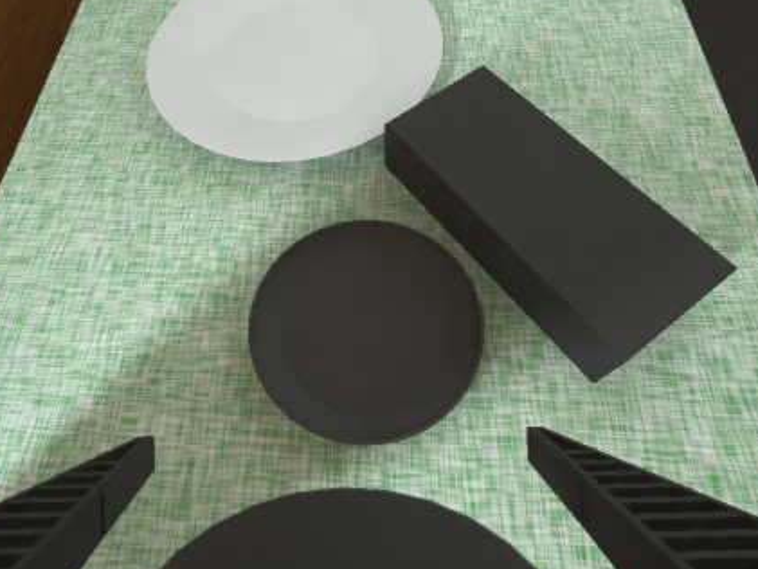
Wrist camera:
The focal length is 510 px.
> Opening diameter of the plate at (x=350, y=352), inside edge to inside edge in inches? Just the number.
6
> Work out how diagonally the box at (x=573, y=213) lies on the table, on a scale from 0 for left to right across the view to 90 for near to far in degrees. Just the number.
53
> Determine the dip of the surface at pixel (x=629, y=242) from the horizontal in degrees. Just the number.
0
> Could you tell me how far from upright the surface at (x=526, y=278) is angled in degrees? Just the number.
1
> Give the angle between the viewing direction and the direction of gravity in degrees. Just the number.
24
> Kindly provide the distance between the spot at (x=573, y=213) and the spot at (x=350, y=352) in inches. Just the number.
6
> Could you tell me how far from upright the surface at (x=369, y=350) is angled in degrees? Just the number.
90
